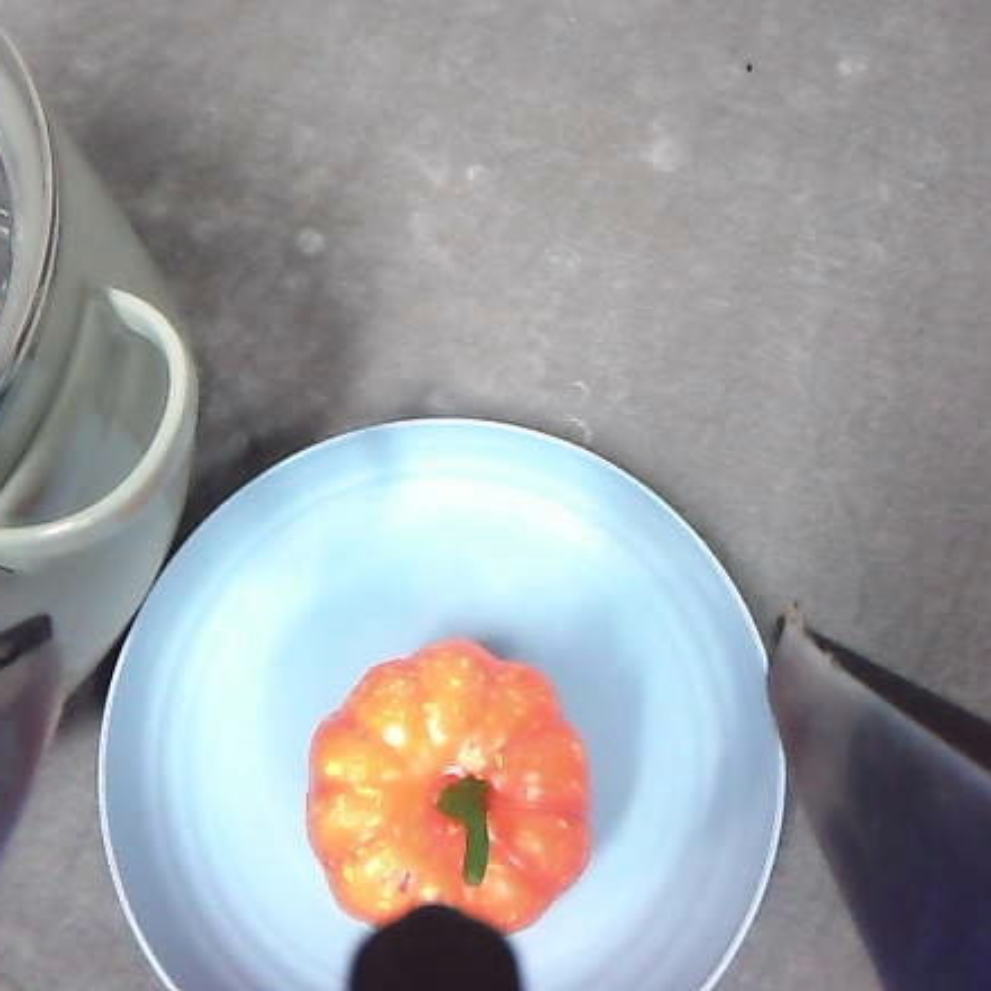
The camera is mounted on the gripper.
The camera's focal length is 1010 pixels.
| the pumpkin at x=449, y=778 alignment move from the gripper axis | Right: 0.8 centimetres; down: 10.2 centimetres |
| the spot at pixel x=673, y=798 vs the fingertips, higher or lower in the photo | Lower |
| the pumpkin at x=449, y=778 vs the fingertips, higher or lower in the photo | Lower |
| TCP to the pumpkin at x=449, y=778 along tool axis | 9.8 centimetres |
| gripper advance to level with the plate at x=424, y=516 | 20.2 centimetres |
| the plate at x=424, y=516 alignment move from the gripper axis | Right: 0.2 centimetres; down: 7.6 centimetres |
